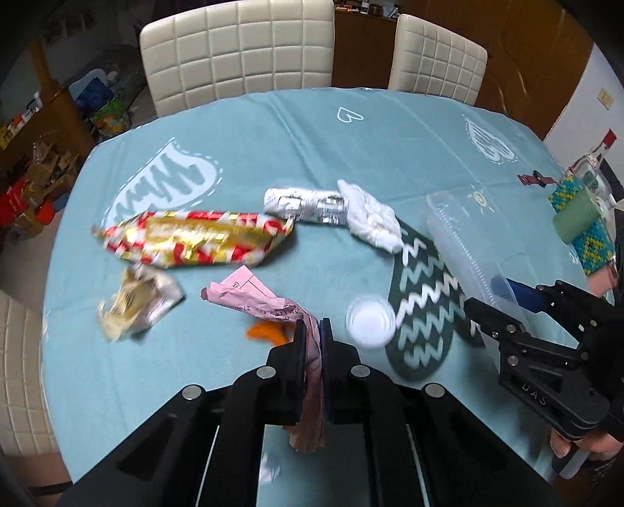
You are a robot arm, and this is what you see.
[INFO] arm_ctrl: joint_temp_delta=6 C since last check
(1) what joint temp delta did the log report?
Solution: The log reported a joint temp delta of 6 C.
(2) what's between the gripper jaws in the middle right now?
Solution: a crumpled pink paper strip
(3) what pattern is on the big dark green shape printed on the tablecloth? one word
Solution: Zigzag
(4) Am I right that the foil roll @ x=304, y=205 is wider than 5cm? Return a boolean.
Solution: false
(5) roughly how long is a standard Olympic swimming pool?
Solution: An Olympic swimming pool is 50 metres long.
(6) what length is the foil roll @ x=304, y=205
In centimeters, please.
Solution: 7.3cm
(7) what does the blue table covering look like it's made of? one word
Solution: Fabric
